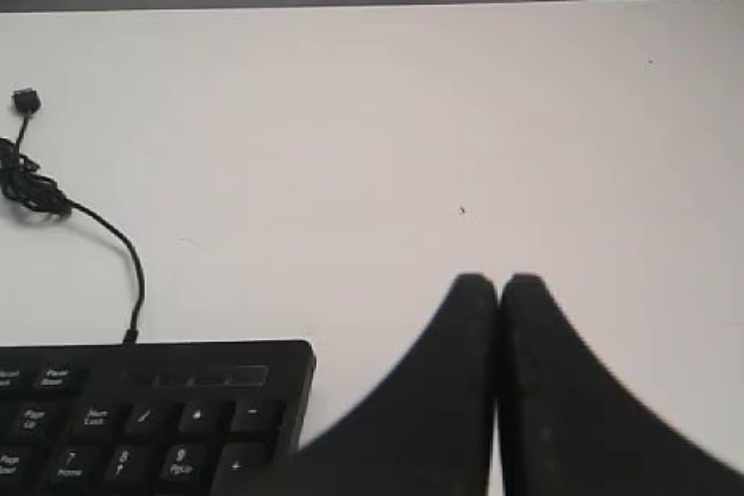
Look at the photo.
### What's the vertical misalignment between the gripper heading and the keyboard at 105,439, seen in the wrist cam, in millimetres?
down 121

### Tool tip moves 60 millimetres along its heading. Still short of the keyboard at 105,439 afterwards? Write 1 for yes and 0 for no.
1

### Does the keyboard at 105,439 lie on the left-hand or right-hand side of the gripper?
left

